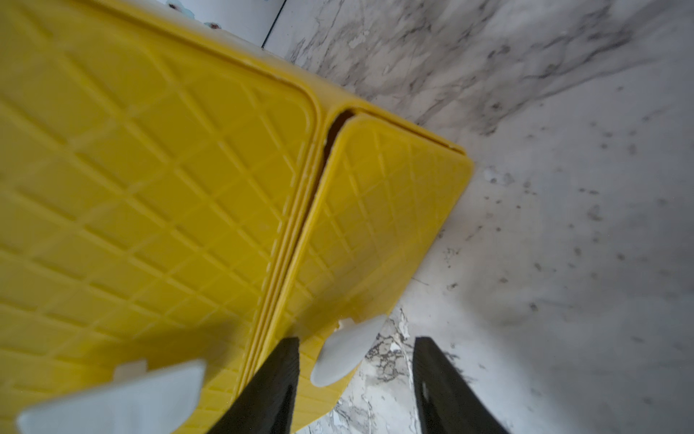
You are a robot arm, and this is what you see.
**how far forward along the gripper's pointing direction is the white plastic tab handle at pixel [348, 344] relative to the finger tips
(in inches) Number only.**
0.5

